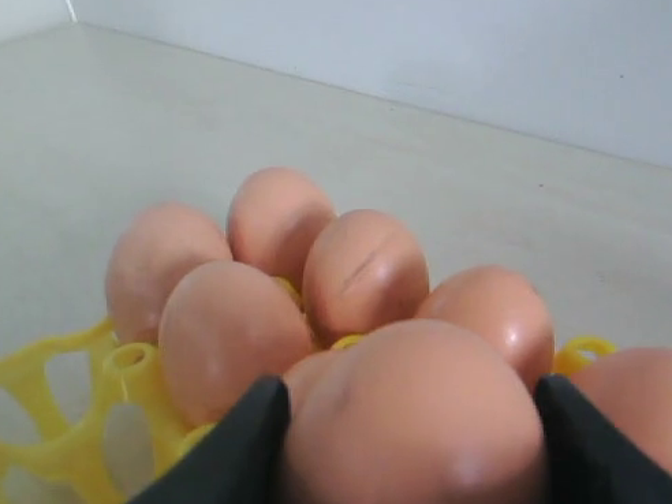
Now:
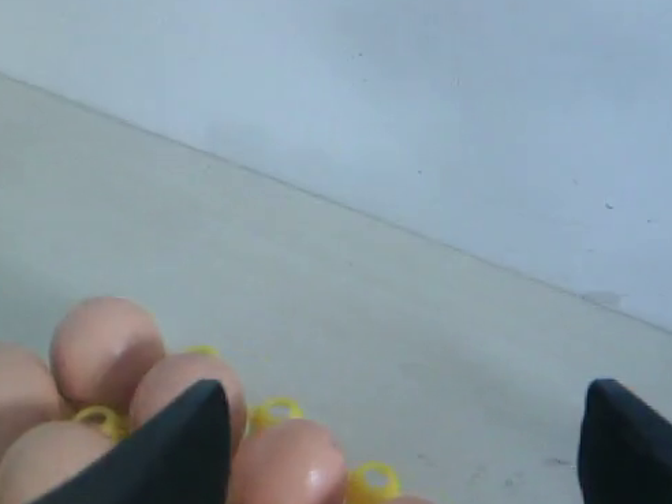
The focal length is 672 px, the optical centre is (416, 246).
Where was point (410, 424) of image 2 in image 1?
[625, 336]
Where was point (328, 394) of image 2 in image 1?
hidden
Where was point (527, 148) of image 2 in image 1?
out of view
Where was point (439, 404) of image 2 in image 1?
[661, 318]
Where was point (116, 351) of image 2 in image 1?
[290, 221]
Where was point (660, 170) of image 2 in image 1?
out of view
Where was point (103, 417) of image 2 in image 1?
[279, 284]
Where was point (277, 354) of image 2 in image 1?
[463, 269]
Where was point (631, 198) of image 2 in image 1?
out of view
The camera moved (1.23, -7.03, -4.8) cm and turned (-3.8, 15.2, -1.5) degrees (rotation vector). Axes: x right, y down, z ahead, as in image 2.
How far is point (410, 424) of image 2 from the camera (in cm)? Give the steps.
Match in image 1: (625, 336)
Lens distortion: small
Without the rotation = (625, 336) rotated by (3.8, -15.2, 1.5) degrees = (438, 291)
Parallax in y = 291 - 424 = -133 px
Pixels from centre = 291 - 246 = 45 px
Depth = (focal length * move down - pixels from centre * move ahead) / parallax = (672 * (-7.03) - 45 * (-4.8)) / (-133) = (-4724.16 - (-216)) / (-133) = -4508.16 / (-133) = 33.9 cm
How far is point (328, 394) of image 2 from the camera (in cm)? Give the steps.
Match in image 1: hidden, so can't triangulate
Estimated depth ~ 35.0 cm
